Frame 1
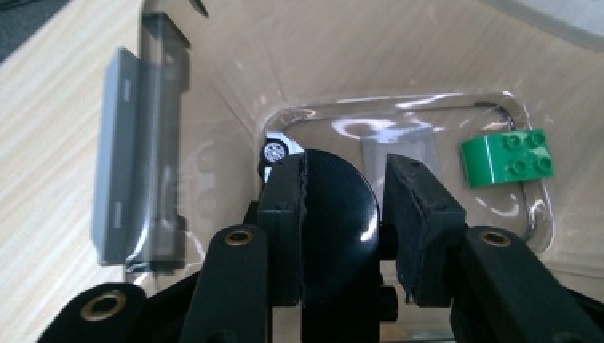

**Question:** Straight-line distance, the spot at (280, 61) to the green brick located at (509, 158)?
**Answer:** 7.0 inches

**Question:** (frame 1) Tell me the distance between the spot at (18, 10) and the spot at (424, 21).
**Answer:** 53.5 inches

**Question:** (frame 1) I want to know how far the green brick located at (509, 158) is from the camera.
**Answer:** 8.5 inches

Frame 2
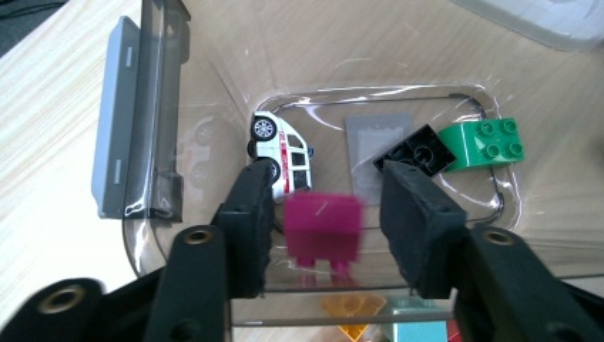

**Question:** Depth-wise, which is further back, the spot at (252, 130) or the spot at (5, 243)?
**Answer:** the spot at (5, 243)

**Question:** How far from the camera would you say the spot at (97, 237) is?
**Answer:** 8.9 inches

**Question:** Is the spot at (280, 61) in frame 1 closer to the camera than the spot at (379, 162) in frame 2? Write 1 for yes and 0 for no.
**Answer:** 0

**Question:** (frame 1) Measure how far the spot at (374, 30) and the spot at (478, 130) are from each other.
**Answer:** 4.4 inches

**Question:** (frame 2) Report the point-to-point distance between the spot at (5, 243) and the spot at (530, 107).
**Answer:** 16.4 inches

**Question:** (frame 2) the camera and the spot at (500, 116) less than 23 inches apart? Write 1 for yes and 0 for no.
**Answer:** 1

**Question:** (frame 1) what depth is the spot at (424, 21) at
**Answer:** 10.6 inches

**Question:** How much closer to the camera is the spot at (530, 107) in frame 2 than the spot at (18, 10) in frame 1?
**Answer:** 34.3 inches

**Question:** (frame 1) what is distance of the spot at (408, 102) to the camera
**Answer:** 10.0 inches

